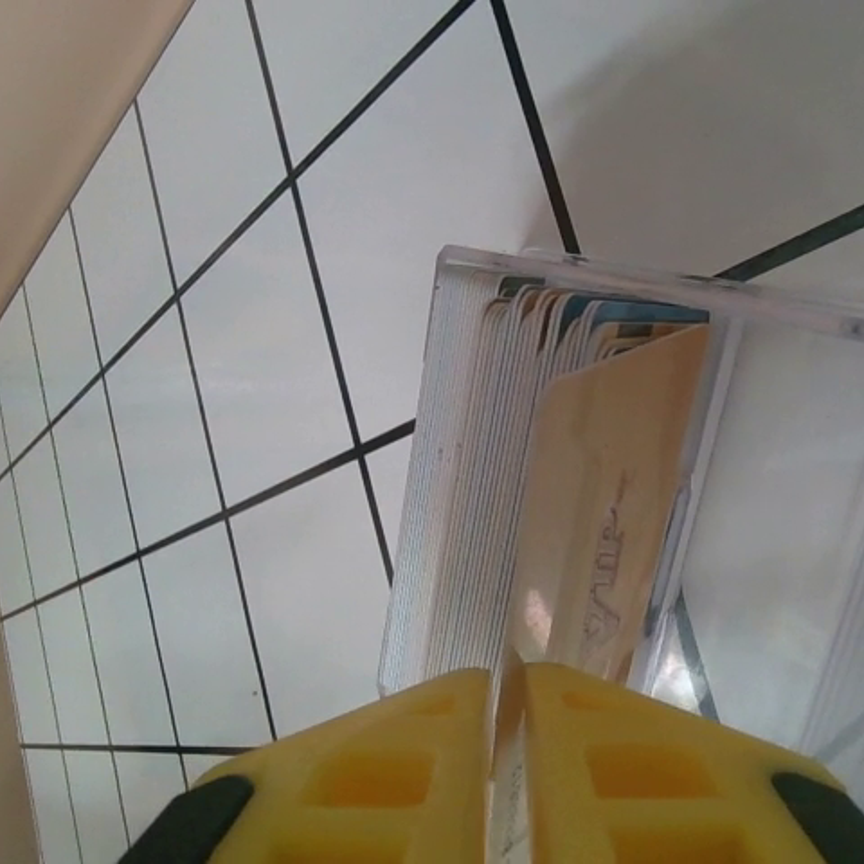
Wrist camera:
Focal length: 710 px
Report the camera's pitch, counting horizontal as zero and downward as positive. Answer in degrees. 43°
